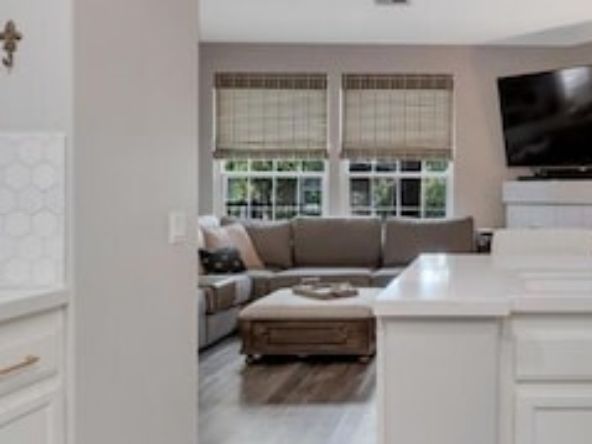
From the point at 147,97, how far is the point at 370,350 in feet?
8.96

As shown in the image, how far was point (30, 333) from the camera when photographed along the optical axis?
6.92ft

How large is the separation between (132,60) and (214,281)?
3.33 metres

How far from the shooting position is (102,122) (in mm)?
2374

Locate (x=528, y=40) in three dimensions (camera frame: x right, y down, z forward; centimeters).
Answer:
(216, -169, 634)

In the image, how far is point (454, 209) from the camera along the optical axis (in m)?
6.92

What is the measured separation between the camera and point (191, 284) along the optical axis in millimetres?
3058

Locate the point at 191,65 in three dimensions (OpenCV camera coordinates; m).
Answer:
(-0.38, -0.62, 3.03)

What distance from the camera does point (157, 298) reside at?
2.75 m

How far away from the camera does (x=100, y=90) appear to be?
236 centimetres

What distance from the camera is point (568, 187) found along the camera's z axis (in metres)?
6.02

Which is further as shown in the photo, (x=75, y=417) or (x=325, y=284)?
(x=325, y=284)

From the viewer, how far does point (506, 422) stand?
177 centimetres

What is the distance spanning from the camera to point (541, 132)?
6.17 meters

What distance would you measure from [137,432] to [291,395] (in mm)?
1701

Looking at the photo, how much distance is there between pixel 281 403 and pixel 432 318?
8.10ft

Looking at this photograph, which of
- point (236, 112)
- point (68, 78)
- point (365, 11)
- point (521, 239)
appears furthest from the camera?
point (236, 112)

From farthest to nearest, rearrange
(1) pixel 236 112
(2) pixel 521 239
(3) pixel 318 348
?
(1) pixel 236 112 → (3) pixel 318 348 → (2) pixel 521 239

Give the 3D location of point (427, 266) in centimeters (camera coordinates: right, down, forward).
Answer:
(48, 16, 254)

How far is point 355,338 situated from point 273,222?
8.45 ft

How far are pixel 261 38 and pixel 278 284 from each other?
2.35 meters
